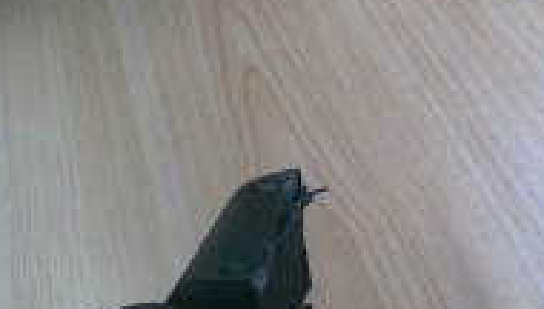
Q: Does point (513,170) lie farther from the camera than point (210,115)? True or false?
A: False.
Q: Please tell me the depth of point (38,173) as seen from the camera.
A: 252 millimeters.
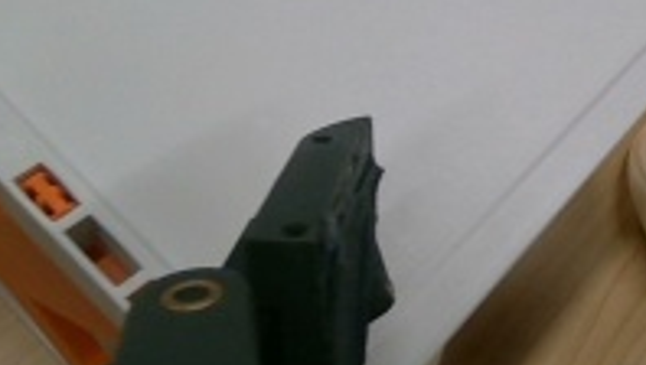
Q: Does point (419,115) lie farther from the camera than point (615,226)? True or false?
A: False.
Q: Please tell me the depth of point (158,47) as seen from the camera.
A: 140 millimeters.
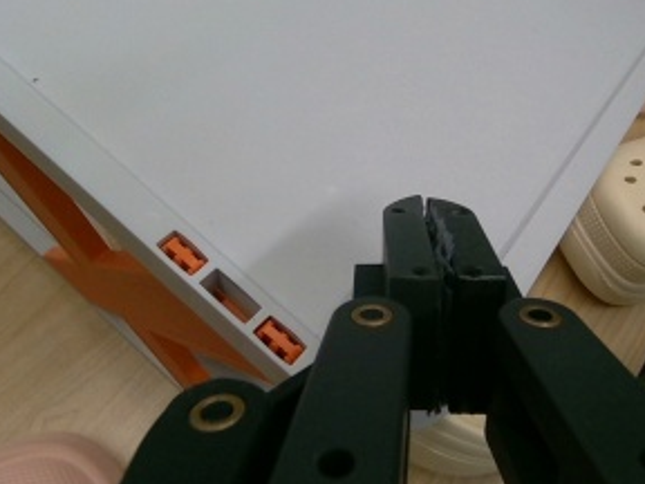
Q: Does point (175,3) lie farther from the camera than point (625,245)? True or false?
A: False.
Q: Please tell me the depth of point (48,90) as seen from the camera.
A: 118 millimeters.
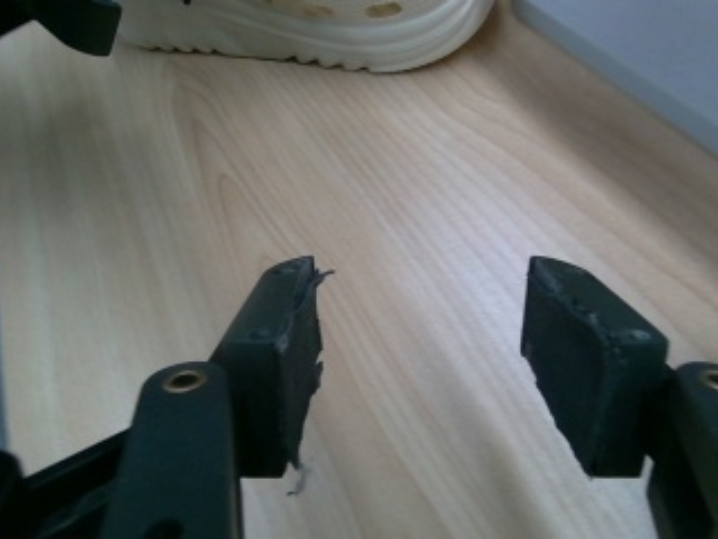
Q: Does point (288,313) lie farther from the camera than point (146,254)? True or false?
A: False.
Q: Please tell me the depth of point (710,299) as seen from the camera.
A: 158 millimeters.
